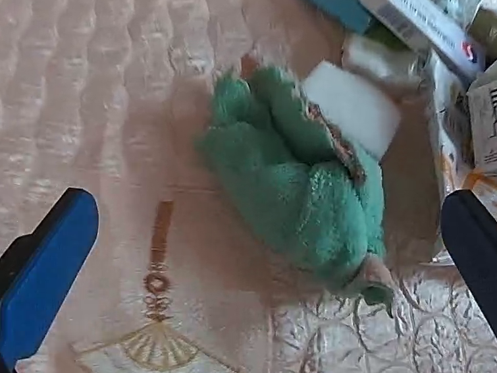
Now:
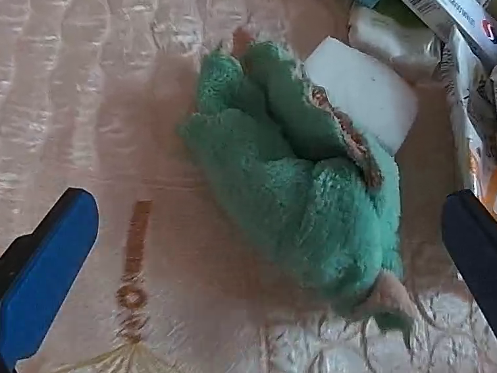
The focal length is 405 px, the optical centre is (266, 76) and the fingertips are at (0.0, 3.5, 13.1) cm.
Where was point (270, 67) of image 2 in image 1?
[274, 88]
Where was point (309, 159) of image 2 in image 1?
[306, 162]
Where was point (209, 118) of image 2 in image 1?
[222, 131]
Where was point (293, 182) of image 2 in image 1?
[293, 181]
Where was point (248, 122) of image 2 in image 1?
[255, 134]
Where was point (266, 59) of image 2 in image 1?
[270, 81]
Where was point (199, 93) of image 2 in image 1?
[213, 111]
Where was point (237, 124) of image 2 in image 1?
[246, 135]
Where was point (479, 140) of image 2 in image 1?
[453, 147]
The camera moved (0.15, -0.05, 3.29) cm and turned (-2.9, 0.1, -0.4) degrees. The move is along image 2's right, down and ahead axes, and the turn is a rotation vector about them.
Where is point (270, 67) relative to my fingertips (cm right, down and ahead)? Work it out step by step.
Same point in image 1: (274, 88)
Lens distortion: small
With the camera's turn undone = (274, 88) rotated by (2.9, -0.1, 0.4) degrees = (273, 68)
Parallax in x = 273 − 270 = 3 px, too small to triangulate
Estimated depth ≈ 16.6 cm
Right of the camera = (x − centre x) × depth / focal length = (270 − 266) × 16.6 / 405 = 0.2 cm
Down from the camera = (y − centre y) × depth / focal length = (67 − 76) × 16.6 / 405 = -0.4 cm
From the fingertips = (right, down, depth) − fingertips = (0.2, -0.4, 16.6) − (0.0, 3.5, 13.1) = (0.2, -3.9, 3.5) cm
Is that point where the fingertips would close? no
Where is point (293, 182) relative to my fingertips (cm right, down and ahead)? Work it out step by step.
Same point in image 1: (293, 181)
Lens distortion: small
With the camera's turn undone = (293, 181) rotated by (2.9, -0.1, 0.4) degrees = (291, 160)
Parallax in y = 160 − 182 = -22 px
Pixels from centre = 160 − 76 = 84 px
Depth = (focal length × move down − pixels from centre × move ahead) / parallax = (405 × (-0.05) − 84 × 3.29) / (-22) = (-20.25 − 276.36) / (-22) = -296.61 / (-22) = 13.5 cm
Right of the camera = (x − centre x) × depth / focal length = (293 − 266) × 13.5 / 405 = 0.9 cm
Down from the camera = (y − centre y) × depth / focal length = (182 − 76) × 13.5 / 405 = 3.5 cm
From the fingertips = (right, down, depth) − fingertips = (0.9, 3.5, 13.5) − (0.0, 3.5, 13.1) = (0.9, 0.0, 0.4) cm
Is that point where the fingertips would close? yes
